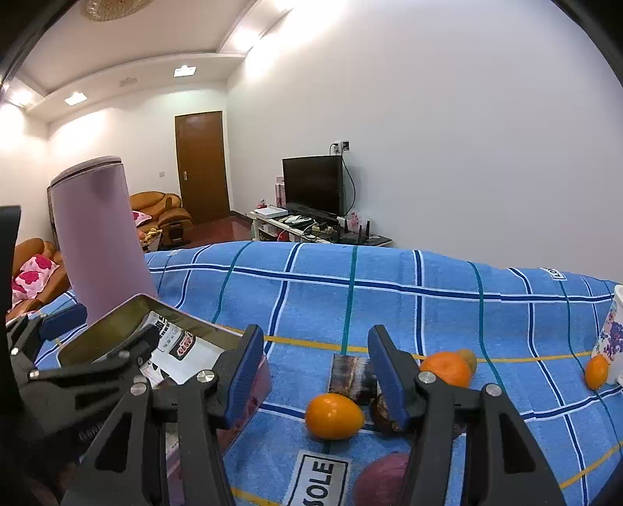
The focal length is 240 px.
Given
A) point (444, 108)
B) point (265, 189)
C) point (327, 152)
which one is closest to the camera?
point (444, 108)

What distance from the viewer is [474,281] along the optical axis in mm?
235

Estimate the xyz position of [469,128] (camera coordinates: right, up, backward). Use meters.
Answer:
(0.788, 0.710, -0.867)

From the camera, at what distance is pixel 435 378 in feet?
0.231

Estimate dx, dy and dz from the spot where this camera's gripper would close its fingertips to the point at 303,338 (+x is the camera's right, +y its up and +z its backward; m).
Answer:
(-0.011, -0.035, -0.108)

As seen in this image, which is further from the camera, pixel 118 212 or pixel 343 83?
pixel 343 83

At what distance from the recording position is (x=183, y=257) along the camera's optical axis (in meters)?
0.347

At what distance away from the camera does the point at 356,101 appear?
4.525 ft

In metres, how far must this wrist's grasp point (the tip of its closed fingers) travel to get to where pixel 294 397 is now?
0.089

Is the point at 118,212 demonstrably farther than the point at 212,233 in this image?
No

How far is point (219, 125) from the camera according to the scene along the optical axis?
358.7cm

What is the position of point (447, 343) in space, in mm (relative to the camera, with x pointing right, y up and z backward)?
(141, -79, -215)

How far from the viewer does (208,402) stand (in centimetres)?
6.5

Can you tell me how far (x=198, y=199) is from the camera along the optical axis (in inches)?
151.97

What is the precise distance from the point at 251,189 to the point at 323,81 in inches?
80.72

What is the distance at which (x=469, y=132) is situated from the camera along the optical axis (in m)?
0.873

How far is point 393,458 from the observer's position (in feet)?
0.305

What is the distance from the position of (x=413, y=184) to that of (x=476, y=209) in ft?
1.366

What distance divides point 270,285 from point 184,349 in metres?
0.127

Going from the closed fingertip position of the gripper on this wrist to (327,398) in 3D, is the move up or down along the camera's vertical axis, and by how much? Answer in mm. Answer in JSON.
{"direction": "down", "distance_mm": 53}

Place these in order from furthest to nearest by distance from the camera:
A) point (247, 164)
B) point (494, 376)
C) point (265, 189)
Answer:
point (247, 164) → point (265, 189) → point (494, 376)

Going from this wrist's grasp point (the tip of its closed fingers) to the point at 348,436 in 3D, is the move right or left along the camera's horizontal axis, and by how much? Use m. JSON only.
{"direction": "right", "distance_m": 0.023}

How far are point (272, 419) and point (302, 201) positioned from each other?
1.992m

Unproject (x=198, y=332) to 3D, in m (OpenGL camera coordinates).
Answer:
(-0.118, -0.066, -0.219)

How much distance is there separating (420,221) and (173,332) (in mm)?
1382

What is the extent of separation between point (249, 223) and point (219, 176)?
1.201 metres
